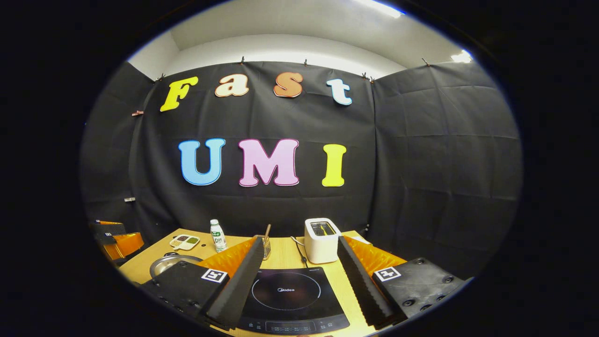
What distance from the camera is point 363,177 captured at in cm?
107.8

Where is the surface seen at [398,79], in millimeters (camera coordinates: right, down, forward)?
(843, -904, 841)

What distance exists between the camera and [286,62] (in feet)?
3.14

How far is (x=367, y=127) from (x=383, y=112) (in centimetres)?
23.1

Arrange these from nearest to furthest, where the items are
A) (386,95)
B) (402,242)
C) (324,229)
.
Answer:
1. (324,229)
2. (402,242)
3. (386,95)

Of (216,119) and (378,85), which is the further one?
(378,85)

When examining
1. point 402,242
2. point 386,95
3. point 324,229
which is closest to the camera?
point 324,229

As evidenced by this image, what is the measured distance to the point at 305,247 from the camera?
63.9 cm

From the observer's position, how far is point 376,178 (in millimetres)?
1095

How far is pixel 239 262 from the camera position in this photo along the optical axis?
8.7 centimetres

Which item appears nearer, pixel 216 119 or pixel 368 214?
pixel 216 119

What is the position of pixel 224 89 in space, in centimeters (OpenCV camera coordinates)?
(-54.8, -67.3, 82.7)

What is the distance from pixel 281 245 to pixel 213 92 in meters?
1.21

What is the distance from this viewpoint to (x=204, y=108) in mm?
790

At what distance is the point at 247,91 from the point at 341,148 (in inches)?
32.56

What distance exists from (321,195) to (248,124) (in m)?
0.72

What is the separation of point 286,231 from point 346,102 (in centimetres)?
119.8

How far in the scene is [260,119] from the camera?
2.961 feet

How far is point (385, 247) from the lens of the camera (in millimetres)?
870

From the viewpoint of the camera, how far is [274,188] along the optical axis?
931mm

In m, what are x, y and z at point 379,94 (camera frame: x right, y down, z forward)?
(0.724, -0.805, 1.071)

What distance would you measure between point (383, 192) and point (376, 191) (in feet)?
0.24

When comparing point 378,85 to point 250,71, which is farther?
point 378,85
